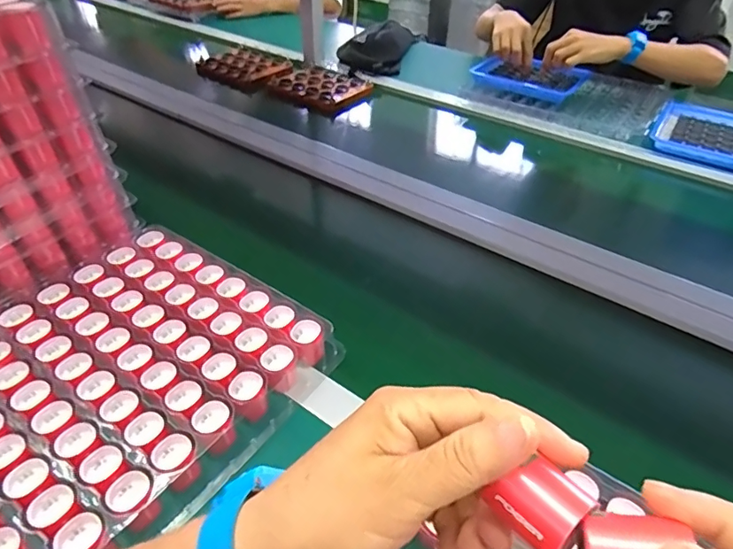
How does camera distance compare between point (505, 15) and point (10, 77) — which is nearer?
point (10, 77)

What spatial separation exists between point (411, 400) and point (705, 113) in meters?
1.032

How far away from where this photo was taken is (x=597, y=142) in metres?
0.891

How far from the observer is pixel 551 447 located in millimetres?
211

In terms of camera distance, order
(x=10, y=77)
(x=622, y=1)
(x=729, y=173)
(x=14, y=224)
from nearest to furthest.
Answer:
(x=10, y=77), (x=14, y=224), (x=729, y=173), (x=622, y=1)

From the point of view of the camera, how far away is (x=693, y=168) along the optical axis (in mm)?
838

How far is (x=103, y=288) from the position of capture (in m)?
0.534

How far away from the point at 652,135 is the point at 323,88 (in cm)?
61.7

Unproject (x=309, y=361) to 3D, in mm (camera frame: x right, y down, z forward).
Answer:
(-55, 84, 480)

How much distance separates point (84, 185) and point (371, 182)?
22.62 inches

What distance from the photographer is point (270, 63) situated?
1114mm

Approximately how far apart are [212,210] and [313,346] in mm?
1351

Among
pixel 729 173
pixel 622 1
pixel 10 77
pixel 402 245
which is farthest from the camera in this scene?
pixel 402 245

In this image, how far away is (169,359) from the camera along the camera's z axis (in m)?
0.456

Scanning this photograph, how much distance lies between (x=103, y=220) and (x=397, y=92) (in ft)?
2.305

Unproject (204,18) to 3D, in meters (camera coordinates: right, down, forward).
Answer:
(-0.434, -0.685, 1.331)

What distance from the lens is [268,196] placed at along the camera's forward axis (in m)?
1.551

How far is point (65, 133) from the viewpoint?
0.501 m

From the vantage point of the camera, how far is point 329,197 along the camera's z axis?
4.716ft

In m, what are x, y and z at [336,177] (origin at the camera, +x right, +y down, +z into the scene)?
(-0.061, -0.200, 1.026)

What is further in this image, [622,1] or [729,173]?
[622,1]

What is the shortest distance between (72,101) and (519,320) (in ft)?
3.167

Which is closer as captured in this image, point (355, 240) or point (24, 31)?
point (24, 31)
